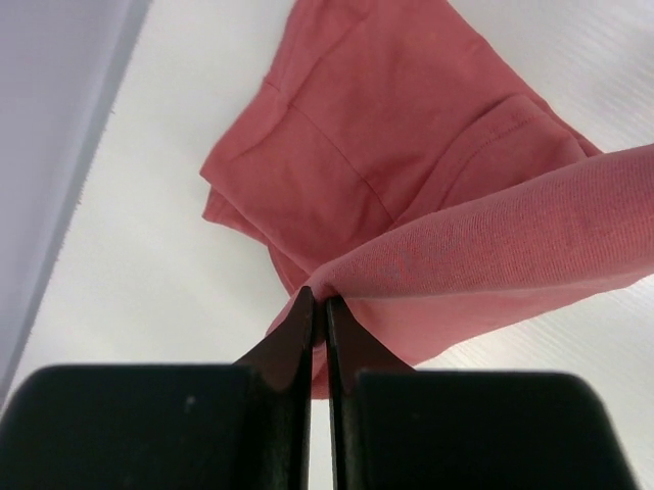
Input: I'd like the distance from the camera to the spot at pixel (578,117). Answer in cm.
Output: approximately 24.0 cm
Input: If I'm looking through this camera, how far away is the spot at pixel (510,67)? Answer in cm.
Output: approximately 24.1 cm
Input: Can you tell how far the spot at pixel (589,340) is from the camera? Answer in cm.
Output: approximately 26.8 cm
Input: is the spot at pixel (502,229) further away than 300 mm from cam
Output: nope
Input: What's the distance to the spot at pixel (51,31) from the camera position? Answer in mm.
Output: approximately 285 mm
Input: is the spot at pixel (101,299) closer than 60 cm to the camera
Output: yep
